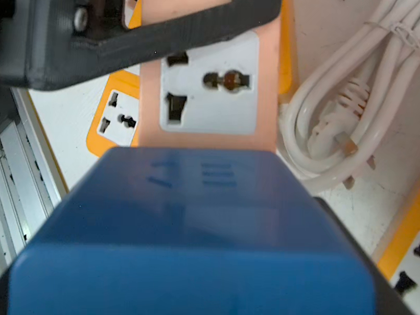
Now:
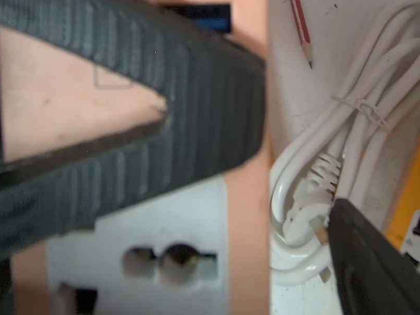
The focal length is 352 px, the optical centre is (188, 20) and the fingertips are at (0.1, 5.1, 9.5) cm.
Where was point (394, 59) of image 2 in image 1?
out of view
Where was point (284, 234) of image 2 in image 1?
[309, 148]
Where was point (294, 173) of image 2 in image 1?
[321, 94]
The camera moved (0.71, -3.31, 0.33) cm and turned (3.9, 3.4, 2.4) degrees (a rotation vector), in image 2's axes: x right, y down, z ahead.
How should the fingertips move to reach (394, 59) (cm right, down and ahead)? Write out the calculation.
In image 1: out of view, so can't triangulate
Estimated depth ≈ 21.6 cm
Right of the camera ≈ 12.7 cm
Down from the camera ≈ 2.2 cm
Offset = (right, down, depth) - fingertips = (12.7, 2.2, 21.6) - (0.1, 5.1, 9.5) = (12.6, -2.9, 12.1) cm
Would the fingertips close on that exact spot? no
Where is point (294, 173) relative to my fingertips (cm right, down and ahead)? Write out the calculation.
In image 1: (321, 94)
Lens distortion: small, but non-square pixels can throw off triangulation
Estimated depth ≈ 21.4 cm
Right of the camera ≈ 6.4 cm
Down from the camera ≈ 8.7 cm
Offset = (right, down, depth) - fingertips = (6.4, 8.7, 21.4) - (0.1, 5.1, 9.5) = (6.3, 3.6, 11.9) cm
Would the fingertips close on that exact spot? no
